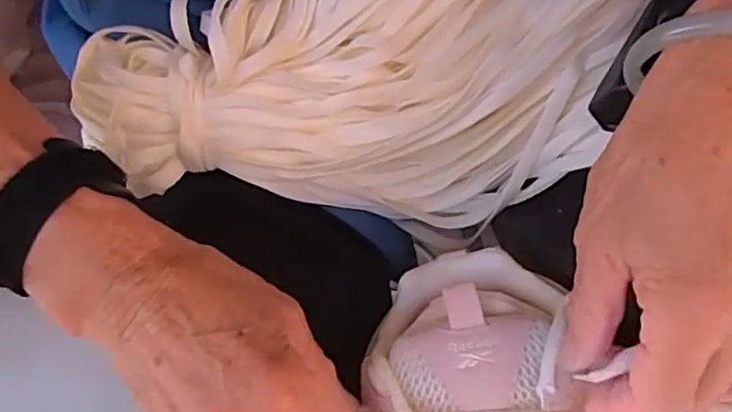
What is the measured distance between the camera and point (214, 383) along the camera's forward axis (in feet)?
0.769

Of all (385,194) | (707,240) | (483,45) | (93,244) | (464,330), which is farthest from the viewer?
(385,194)

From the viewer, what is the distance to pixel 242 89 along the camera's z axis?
1.015ft

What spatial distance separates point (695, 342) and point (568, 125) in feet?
0.466

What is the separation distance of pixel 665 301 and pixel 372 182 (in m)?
0.168

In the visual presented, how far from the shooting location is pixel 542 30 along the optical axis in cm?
31.5

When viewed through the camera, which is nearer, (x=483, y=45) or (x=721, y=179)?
(x=721, y=179)

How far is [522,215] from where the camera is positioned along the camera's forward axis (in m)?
0.361

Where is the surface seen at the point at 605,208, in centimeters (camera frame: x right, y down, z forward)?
(8.7, 0.0, 23.2)

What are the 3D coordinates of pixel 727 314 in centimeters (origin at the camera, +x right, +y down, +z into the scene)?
(11.6, 3.4, 20.8)

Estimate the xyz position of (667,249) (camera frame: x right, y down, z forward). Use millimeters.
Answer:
(97, 14, 208)

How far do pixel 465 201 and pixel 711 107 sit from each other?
163 millimetres

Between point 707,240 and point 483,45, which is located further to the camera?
point 483,45

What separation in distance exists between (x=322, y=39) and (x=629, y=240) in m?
0.172

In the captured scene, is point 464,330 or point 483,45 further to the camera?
point 483,45

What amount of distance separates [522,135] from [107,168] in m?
0.202

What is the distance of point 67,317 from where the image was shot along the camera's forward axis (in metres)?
0.246

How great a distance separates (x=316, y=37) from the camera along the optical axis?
311 millimetres

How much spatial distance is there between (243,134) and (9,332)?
0.558 meters

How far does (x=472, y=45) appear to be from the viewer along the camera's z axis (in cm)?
31.5

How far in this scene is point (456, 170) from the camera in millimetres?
345

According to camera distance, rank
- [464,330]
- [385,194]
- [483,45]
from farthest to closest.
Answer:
[385,194], [483,45], [464,330]

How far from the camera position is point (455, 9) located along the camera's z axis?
31.3 centimetres
